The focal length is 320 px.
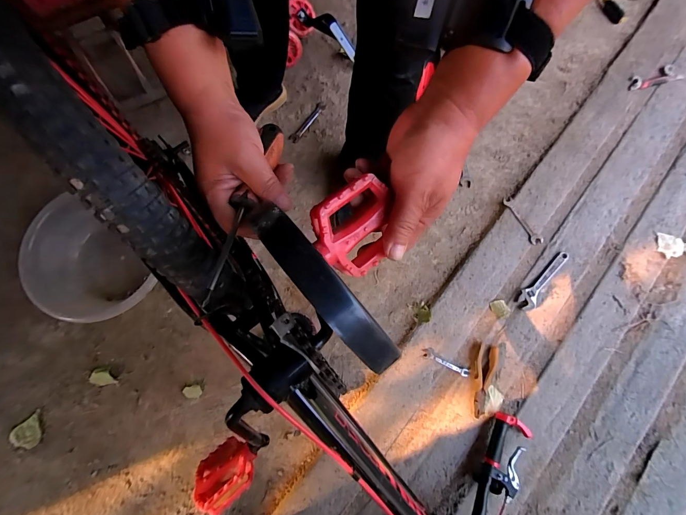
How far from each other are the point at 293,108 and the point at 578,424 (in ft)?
3.744

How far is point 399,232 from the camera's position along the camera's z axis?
10.48 inches

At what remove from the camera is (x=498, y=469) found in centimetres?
70.8

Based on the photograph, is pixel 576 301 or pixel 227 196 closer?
pixel 227 196

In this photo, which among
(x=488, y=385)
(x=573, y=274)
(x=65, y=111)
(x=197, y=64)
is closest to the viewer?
(x=65, y=111)

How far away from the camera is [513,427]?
76.3 cm

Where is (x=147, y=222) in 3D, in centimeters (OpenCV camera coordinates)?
(-17.1, -3.1, 28.2)

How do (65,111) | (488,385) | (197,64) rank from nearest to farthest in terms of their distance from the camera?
1. (65,111)
2. (197,64)
3. (488,385)

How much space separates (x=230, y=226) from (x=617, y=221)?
104.1cm

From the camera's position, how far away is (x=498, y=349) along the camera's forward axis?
2.647 ft

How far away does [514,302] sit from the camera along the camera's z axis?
83.8 cm

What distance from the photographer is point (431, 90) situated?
0.264 m

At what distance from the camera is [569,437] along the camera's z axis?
2.490 feet

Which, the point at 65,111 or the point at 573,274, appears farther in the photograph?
the point at 573,274

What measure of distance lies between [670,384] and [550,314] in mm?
306

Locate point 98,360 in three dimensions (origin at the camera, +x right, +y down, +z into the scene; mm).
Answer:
(-635, 266, 844)

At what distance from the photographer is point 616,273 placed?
85.4 cm

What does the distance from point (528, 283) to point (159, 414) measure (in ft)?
3.288

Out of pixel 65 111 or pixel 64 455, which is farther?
pixel 64 455

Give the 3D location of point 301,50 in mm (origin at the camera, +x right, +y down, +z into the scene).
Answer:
(-130, -659, 1026)

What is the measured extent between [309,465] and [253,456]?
40.8 cm

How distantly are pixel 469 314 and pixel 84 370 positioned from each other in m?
1.005

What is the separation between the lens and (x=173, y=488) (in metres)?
0.760
